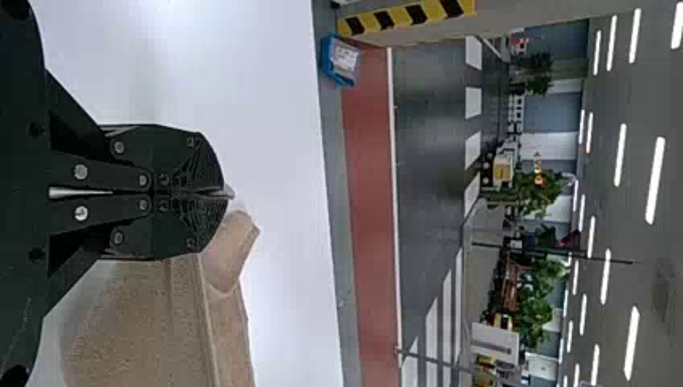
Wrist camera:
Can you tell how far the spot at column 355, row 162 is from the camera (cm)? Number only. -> 247.6
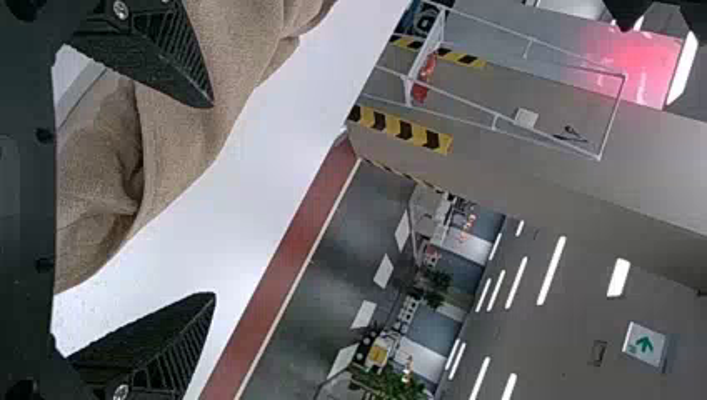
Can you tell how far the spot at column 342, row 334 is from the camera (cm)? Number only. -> 595.4
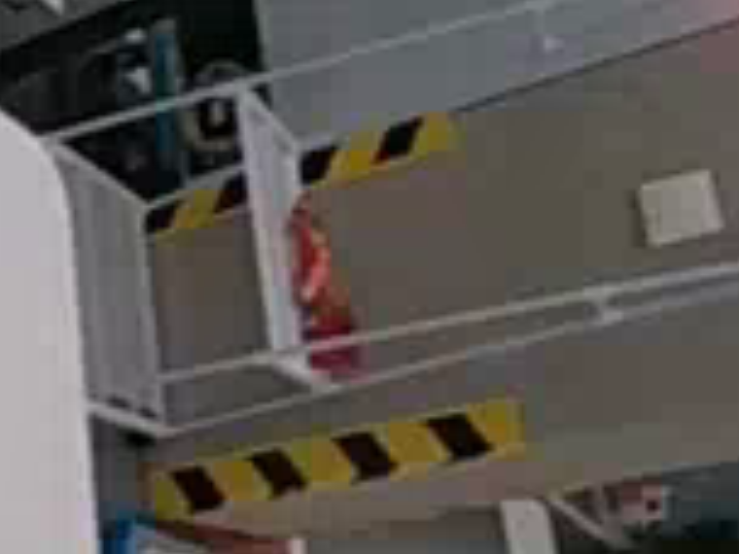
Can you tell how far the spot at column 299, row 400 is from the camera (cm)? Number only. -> 210.9
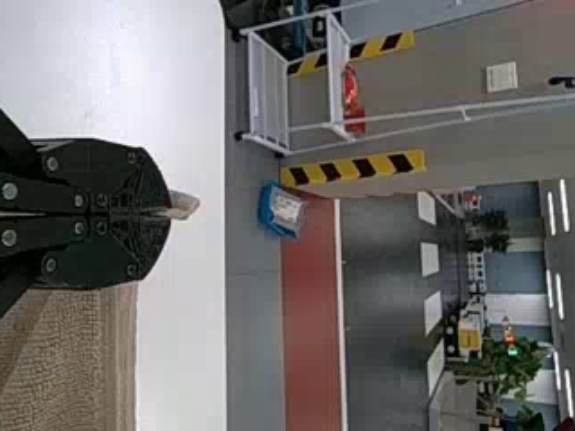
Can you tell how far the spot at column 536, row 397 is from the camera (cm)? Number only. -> 1114.1
